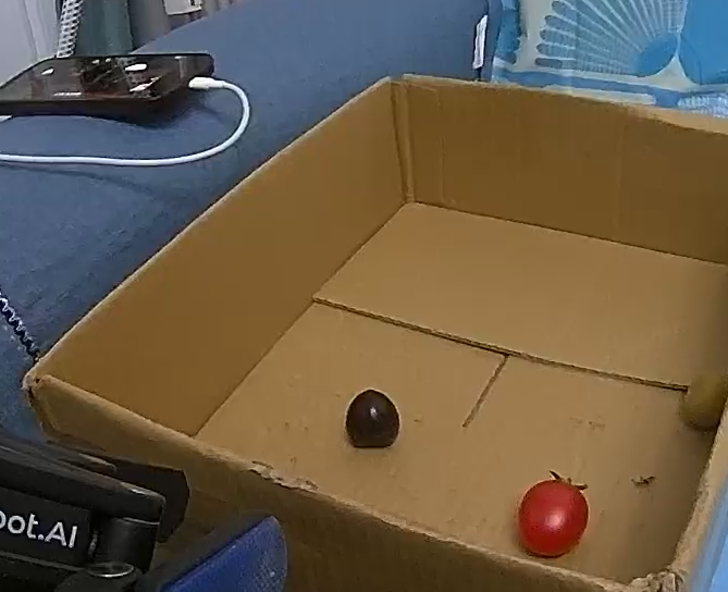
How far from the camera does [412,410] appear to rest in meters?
0.435

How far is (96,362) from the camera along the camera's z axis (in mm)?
370

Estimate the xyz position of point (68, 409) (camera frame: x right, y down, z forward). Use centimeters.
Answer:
(-12.8, 4.6, 32.9)

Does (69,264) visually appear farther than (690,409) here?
Yes

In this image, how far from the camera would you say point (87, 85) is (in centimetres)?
50.7

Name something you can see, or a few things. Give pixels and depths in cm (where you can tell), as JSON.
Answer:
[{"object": "yellow-green fruit", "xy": [706, 399]}, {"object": "phone", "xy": [108, 84], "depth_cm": 50.5}, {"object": "dark fruit", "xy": [374, 419], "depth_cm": 40.4}, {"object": "open cardboard box", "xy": [385, 560], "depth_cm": 25.8}, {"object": "red tomato", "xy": [554, 517], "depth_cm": 32.9}]

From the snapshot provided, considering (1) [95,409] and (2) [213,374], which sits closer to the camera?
(1) [95,409]

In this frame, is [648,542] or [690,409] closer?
[648,542]

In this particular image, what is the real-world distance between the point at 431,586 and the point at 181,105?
36.0cm

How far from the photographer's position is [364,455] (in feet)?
1.354

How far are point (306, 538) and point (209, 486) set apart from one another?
1.65 inches

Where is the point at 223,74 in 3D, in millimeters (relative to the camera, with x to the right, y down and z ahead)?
(-102, -152, 552)

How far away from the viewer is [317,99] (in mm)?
577

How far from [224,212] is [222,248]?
0.019 metres

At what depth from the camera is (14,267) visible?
1.312 feet

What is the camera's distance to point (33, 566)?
11.8 centimetres

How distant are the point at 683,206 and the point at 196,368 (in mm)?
312

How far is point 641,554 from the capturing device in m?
0.329
